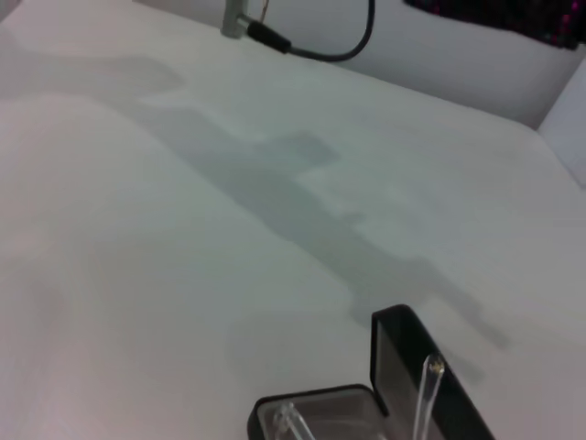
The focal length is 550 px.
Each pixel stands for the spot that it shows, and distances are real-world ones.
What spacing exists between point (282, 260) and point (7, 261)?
0.15 metres

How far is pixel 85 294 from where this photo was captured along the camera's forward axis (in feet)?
0.89

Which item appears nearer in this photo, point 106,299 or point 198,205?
point 106,299

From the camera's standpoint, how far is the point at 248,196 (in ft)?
1.24

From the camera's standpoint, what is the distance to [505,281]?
0.41 m

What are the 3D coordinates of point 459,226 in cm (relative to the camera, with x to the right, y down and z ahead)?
(12.9, 0.4, 44.7)

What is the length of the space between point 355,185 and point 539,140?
0.33 meters

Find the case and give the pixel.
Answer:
[396,352]

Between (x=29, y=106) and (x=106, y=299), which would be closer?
(x=106, y=299)

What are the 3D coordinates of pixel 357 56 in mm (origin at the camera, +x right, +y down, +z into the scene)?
(64, -183, 616)

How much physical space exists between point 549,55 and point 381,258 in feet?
1.28

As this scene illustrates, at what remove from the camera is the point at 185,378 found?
25.7 centimetres

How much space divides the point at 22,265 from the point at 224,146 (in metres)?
0.18

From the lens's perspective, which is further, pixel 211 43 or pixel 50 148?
pixel 211 43

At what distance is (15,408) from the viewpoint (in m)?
0.22

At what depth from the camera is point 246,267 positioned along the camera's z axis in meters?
0.33

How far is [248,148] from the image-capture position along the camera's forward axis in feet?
1.39

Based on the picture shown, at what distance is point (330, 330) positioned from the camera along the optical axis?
31.2 cm
